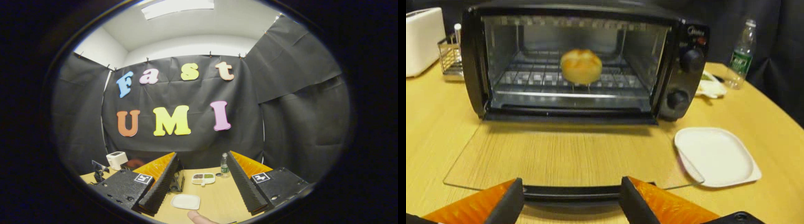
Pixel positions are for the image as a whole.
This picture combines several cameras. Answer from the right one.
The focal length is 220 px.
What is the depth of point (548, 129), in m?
0.32
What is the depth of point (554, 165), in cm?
25.4
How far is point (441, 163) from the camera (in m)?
0.23
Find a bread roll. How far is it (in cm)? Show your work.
Location: (581, 65)
Edge pixels: (560, 67), (601, 67)
Apparent size = 601 - 560 = 41 px
Physical size ≈ 6.4 cm
Depth = focal length · physical size / apparent size = 220 · 6.4 / 41 = 34.3 cm
